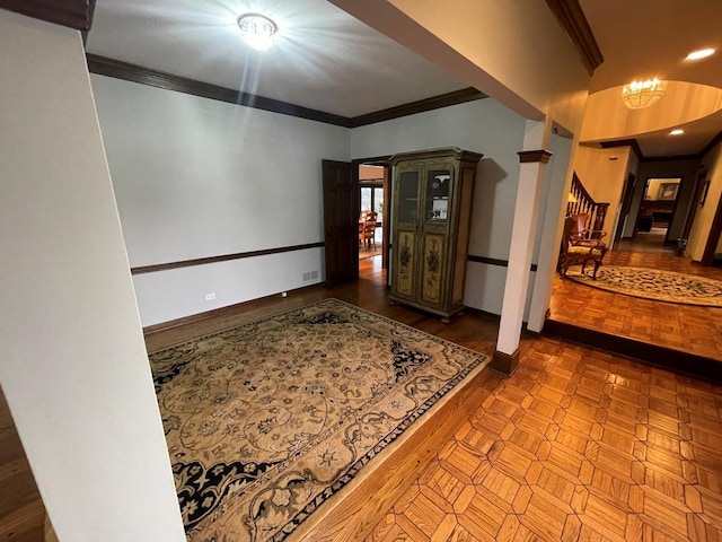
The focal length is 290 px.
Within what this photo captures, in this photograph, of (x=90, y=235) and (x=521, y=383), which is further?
(x=521, y=383)

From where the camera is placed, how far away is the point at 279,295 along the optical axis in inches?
165

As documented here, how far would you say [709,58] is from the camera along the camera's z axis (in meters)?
2.34

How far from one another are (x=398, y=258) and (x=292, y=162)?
6.52 feet

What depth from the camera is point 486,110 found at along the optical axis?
10.2ft

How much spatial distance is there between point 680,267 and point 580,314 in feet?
13.2

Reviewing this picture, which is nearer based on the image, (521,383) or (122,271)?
(122,271)

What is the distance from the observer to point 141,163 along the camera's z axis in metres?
2.84

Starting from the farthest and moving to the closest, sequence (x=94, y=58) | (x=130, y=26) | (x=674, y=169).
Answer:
(x=674, y=169) → (x=94, y=58) → (x=130, y=26)

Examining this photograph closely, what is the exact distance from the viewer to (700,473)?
1.61 m

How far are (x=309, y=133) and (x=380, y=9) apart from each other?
3.47 m

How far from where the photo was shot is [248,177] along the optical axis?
142 inches

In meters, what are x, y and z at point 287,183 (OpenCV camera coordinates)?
(-1.03, -1.22, 4.00)

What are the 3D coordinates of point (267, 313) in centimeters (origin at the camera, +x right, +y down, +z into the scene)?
(-118, 54, 364)

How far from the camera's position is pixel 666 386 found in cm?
232

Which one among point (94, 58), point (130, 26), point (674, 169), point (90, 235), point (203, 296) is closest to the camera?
point (90, 235)

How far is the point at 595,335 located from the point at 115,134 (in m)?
4.97

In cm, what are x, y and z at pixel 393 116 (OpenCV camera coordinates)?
(44, -209, 389)

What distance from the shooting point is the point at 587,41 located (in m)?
2.08

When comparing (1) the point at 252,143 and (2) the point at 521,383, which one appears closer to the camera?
(2) the point at 521,383

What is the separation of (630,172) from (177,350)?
32.2ft

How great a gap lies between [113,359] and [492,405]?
7.44 feet

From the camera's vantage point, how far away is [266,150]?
12.2ft
